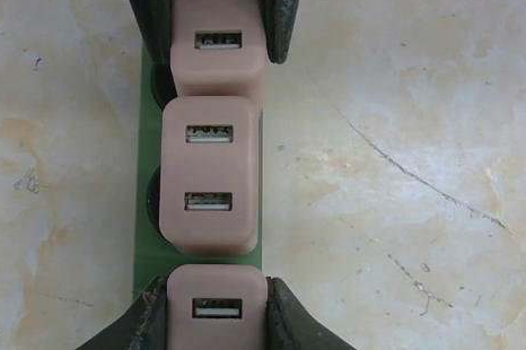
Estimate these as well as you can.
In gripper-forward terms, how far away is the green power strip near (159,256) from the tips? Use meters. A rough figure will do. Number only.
0.02
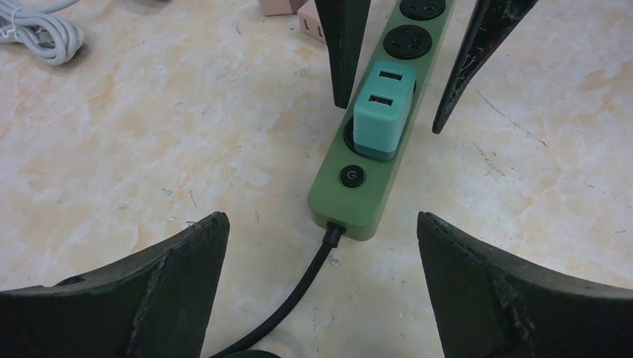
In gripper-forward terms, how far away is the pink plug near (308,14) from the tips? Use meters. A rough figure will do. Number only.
0.22
